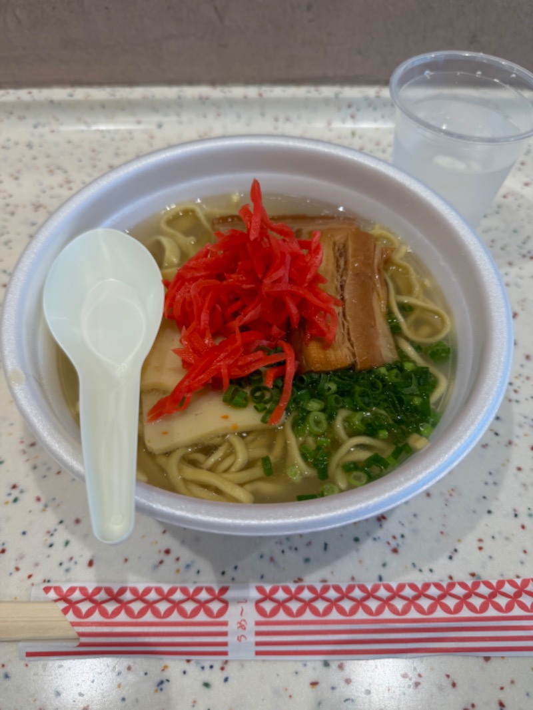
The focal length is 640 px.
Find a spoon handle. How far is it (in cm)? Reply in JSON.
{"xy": [109, 449], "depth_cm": 21.5}
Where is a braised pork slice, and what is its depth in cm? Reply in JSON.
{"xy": [348, 286], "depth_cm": 29.6}
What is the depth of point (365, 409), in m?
0.274
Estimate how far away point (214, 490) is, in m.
0.263
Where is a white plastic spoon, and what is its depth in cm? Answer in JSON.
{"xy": [107, 358], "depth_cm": 24.6}
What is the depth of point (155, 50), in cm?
40.6
